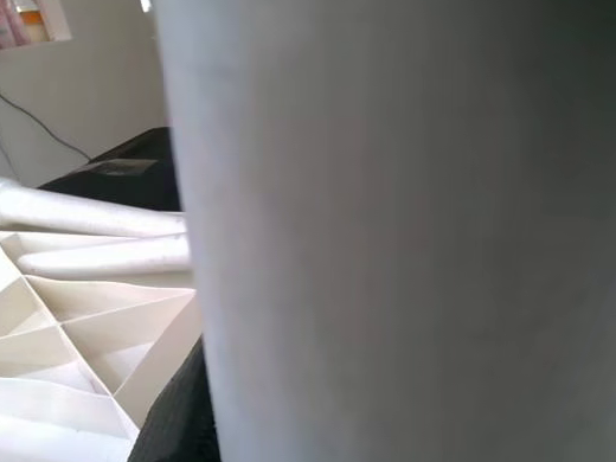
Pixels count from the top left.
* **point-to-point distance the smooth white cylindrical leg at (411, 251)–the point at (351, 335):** 1 centimeter
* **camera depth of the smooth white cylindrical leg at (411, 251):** 5 centimeters
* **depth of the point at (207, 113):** 5 centimeters
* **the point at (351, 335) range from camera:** 5 centimeters
